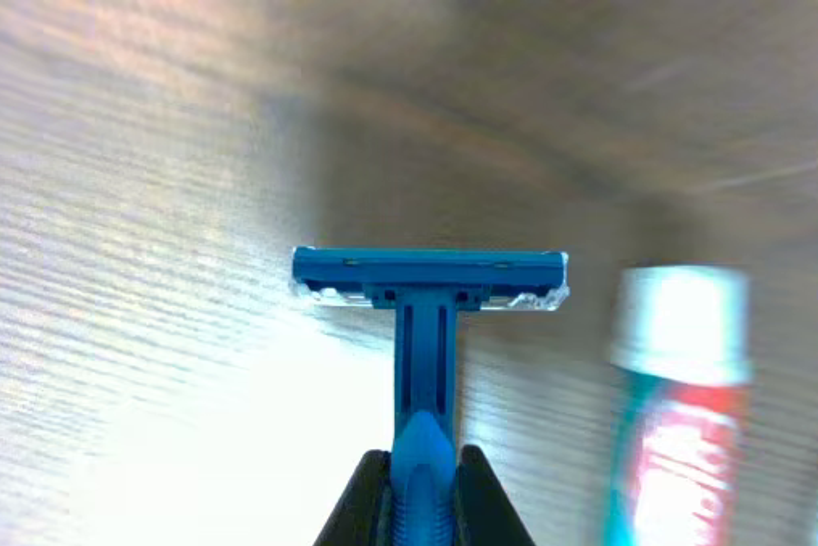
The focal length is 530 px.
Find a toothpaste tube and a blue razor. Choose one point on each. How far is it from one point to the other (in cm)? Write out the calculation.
Toothpaste tube: pixel (678, 351), depth: about 12.4 cm
Blue razor: pixel (427, 282), depth: about 8.7 cm
Offset in the image plane: about 6.3 cm
Depth offset = 12.4 - 8.7 = 3.7 cm
Distance = sqrt(offset in the image plane^2 + depth offset^2) = sqrt(6.3^2 + 3.7^2) = 7.3 cm
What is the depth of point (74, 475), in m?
0.160
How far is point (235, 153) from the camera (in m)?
0.140
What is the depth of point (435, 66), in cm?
13.4
